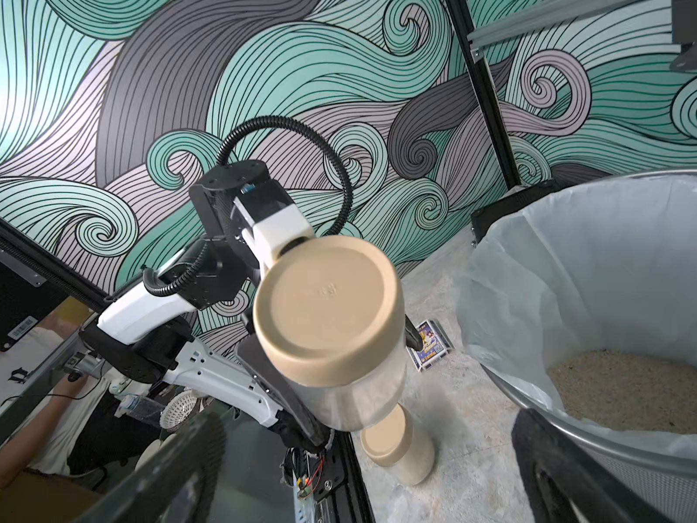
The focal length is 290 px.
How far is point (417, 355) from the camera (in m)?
0.635
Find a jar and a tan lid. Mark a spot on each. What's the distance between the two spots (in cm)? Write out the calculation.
Jar: pixel (397, 445), depth ~ 41.7 cm
Tan lid: pixel (328, 300), depth ~ 14.8 cm
Gap across the image ~ 23.8 cm
Depth gap = 41.7 - 14.8 = 26.9 cm
Total distance = sqrt(gap across the image**2 + depth gap**2) = sqrt(23.8**2 + 26.9**2) = 35.9 cm
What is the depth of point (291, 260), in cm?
16.7
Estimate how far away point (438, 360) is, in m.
0.604
